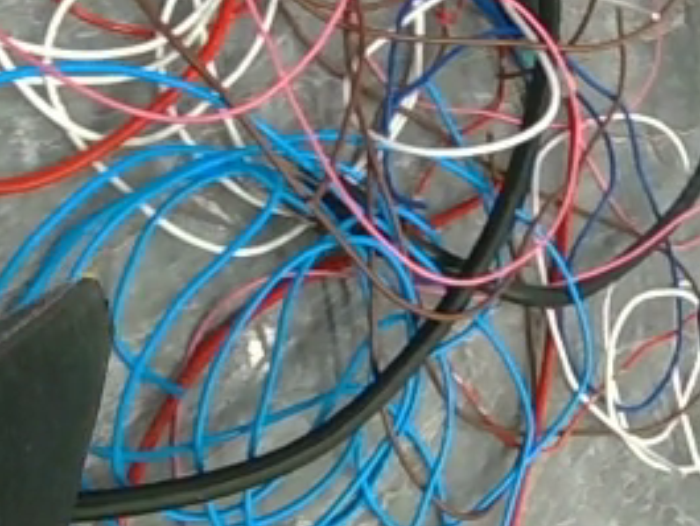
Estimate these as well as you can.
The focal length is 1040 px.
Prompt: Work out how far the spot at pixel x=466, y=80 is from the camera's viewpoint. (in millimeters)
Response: 304mm.

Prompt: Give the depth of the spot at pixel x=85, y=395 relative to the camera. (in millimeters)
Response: 144mm.

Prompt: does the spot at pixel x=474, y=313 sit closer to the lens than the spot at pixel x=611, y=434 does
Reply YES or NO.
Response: YES.

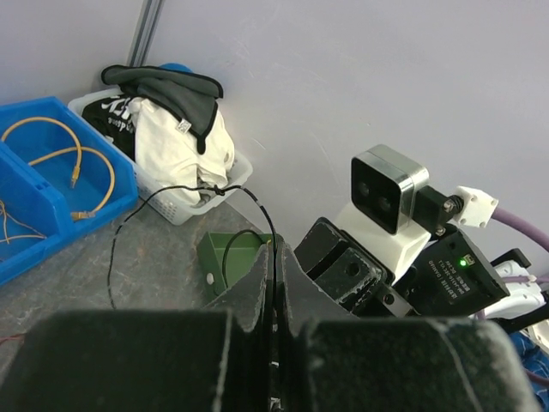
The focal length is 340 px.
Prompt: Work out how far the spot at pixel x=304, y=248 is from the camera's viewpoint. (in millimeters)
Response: 212mm.

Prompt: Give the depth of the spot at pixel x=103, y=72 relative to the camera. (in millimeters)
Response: 744mm.

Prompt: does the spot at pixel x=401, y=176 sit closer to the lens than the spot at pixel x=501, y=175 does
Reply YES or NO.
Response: YES.

